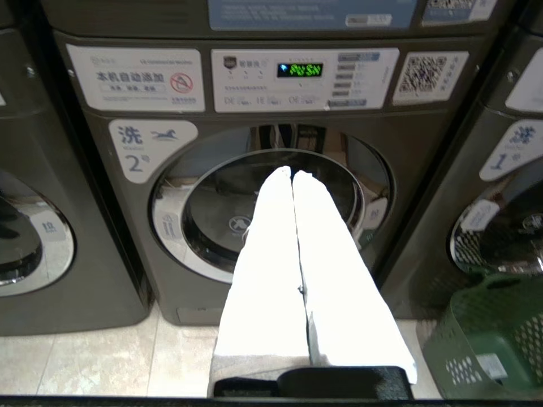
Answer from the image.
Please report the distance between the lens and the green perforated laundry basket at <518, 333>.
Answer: 1248 mm
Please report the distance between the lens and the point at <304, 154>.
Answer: 714 mm
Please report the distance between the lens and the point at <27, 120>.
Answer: 603 mm
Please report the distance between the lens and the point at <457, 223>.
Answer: 892 mm
